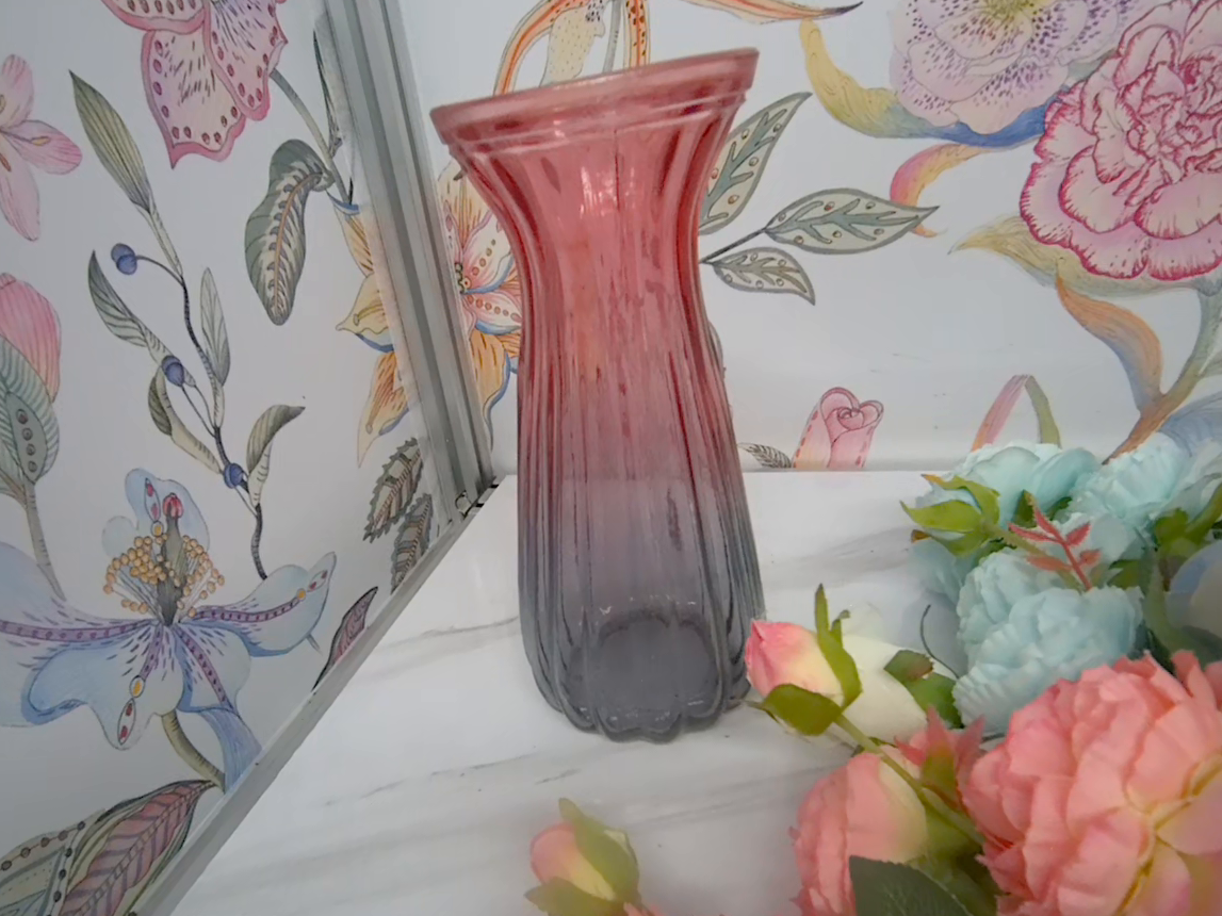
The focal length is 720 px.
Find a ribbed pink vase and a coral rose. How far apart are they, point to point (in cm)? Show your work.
Ribbed pink vase: at (589, 159), depth ≈ 19.7 cm
Coral rose: at (1136, 771), depth ≈ 14.1 cm
Offset in the image plane ≈ 17.6 cm
Depth offset = 19.7 − 14.1 = 5.6 cm
Straight-line distance = √(offset in the image plane² + depth offset²) = √(17.6² + 5.6²) = 18.5 cm
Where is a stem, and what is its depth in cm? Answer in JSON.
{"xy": [169, 722], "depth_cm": 34.7}
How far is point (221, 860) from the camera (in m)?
0.272
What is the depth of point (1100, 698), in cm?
15.2
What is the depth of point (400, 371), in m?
0.517
